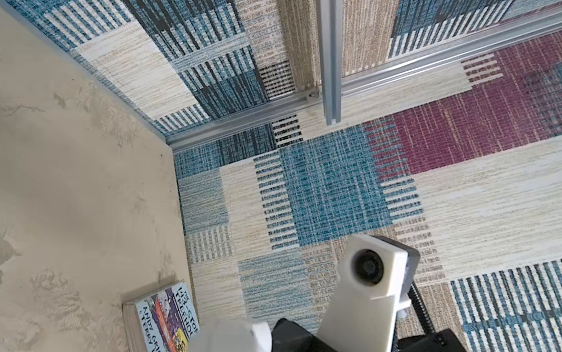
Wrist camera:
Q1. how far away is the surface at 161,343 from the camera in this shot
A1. approx. 499 mm

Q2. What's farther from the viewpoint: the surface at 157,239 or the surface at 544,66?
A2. the surface at 544,66

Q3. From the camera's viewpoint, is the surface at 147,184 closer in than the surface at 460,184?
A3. yes

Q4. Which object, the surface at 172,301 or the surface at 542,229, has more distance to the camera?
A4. the surface at 542,229

